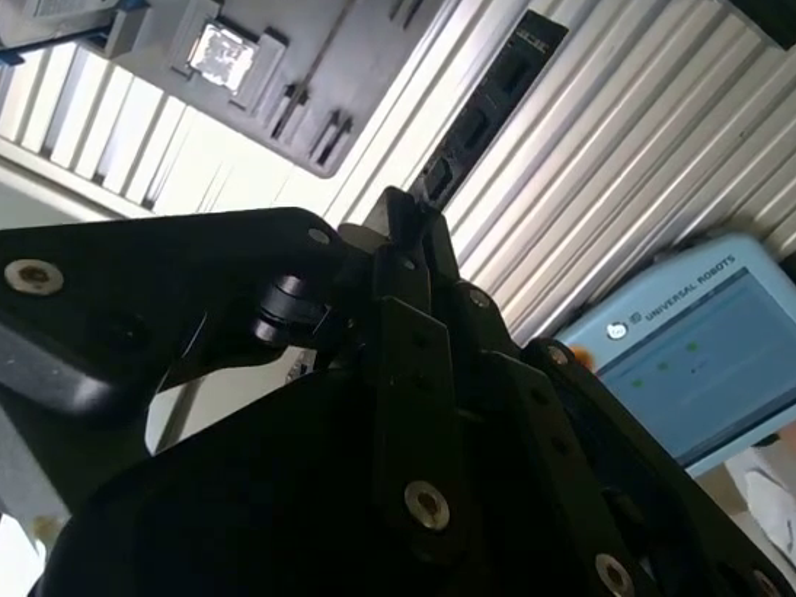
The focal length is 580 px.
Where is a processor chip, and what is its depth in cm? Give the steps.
Position in the image: (221, 57)
Opposite edges: (197, 43), (248, 72)
Apparent span = sqrt((248 - 197)^2 + (72 - 43)^2) = 59 px
True span ≈ 3.6 cm
Distance from the camera = focal length * true span / apparent span = 580 * 3.6 / 59 = 35.4 cm
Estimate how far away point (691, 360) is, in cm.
48.2
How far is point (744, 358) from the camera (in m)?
0.481
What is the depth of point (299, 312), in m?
0.107
